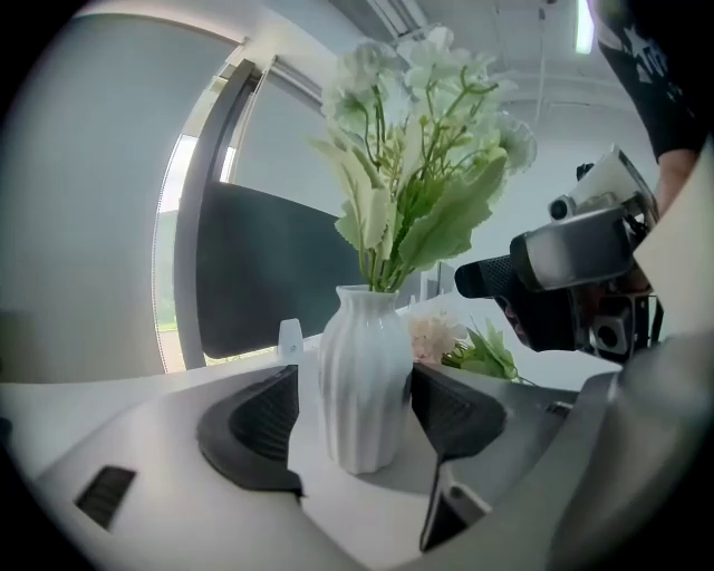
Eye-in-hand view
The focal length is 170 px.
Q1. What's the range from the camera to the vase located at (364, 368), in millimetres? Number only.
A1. 70

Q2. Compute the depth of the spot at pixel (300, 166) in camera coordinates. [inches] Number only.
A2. 20.2

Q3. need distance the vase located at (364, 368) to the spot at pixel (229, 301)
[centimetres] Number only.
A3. 20.6

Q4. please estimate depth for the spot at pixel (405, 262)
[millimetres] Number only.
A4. 80

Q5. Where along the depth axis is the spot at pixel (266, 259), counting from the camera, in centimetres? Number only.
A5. 22.5

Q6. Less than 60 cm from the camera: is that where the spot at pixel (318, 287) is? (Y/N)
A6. Y

